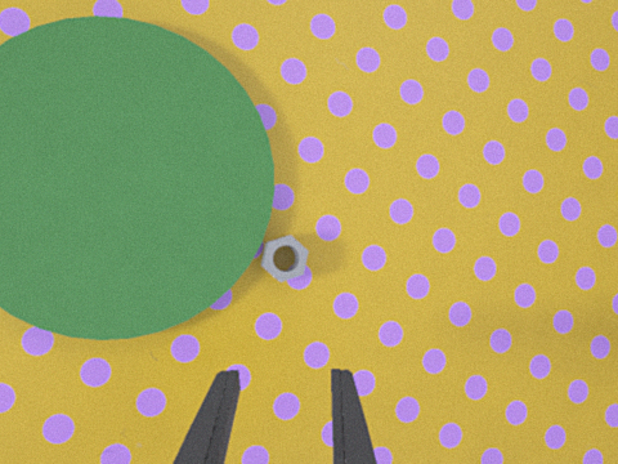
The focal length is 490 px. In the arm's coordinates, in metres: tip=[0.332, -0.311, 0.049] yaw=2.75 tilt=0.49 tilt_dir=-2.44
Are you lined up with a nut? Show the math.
Nut: pixel (298, 263)
Spot straight below the gripper: (266, 346)
Gap right in the picture ≈ 0.009 m
Gap up in the picture ≈ 0.026 m
Picture right, in the arm's axes = (cos(yaw), sin(yaw)) = (cos(2.75), sin(2.75)) = (-0.924, 0.382)
Picture up, in the arm's axes = (-sin(yaw), cos(yaw)) = (-0.382, -0.924)
Move = gap right × picture right + gap up × picture up = 0.009 × (-0.924, 0.382) + 0.026 × (-0.382, -0.924) = (-0.018, -0.021) m
Goal = tip + move = (0.332, -0.311) + (-0.018, -0.021) = (0.314, -0.332) m
Length of the move = √((-0.018)² + (-0.021)²) = 0.028 m
Lined up (within 0.02 m)? 0.028 ≥ 0.02, so no
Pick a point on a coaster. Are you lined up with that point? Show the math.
Coaster: pixel (101, 178)
Spot straight below the gripper: (266, 346)
Gap right in the picture ≈ -0.049 m
Gap up in the picture ≈ 0.052 m
Picture right, in the arm's axes = (cos(yaw), sin(yaw)) = (cos(2.75), sin(2.75)) = (-0.924, 0.382)
Picture up, in the arm's axes = (-sin(yaw), cos(yaw)) = (-0.382, -0.924)
Move = gap right × picture right + gap up × picture up = -0.049 × (-0.924, 0.382) + 0.052 × (-0.382, -0.924) = (0.025, -0.067) m
Goal = tip + move = (0.332, -0.311) + (0.025, -0.067) = (0.357, -0.378) m
Length of the move = √(0.025² + (-0.067)²) = 0.072 m
Lined up (within 0.02 m)? 0.072 ≥ 0.02, so no
